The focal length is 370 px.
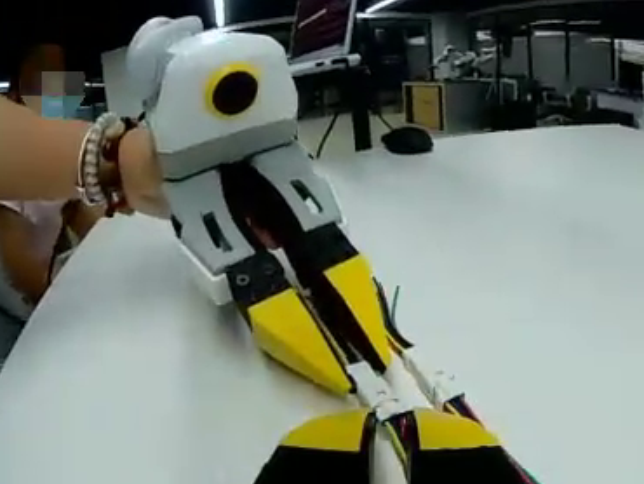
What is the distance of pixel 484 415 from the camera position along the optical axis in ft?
0.397

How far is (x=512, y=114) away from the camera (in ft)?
12.885

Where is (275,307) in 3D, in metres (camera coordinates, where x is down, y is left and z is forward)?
(0.026, 0.019, 0.143)

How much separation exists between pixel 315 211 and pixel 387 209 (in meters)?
0.165

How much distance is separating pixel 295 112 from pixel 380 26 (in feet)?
18.259

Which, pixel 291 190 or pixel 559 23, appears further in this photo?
pixel 559 23

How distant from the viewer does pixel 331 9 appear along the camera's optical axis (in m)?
0.538

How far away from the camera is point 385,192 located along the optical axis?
378 mm

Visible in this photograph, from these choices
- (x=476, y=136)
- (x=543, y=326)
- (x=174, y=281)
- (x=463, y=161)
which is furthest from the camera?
(x=476, y=136)

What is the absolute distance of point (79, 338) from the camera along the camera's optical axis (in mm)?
212

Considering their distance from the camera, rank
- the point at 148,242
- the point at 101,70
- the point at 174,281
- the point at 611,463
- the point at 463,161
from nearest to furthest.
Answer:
the point at 611,463
the point at 174,281
the point at 148,242
the point at 463,161
the point at 101,70

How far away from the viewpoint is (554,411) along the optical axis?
0.112m

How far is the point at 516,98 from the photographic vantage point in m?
4.075

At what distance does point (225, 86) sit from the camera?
153mm

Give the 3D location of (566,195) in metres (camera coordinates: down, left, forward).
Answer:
(-0.048, -0.241, 0.306)

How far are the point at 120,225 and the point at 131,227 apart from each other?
0.034m

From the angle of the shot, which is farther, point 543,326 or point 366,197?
point 366,197

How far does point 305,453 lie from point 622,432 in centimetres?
11.9

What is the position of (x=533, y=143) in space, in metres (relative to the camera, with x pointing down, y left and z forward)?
(-0.169, -0.346, 0.525)

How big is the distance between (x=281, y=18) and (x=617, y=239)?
5.807 meters

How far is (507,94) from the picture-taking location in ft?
13.450

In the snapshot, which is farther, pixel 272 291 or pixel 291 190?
pixel 291 190

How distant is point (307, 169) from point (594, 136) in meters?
0.683
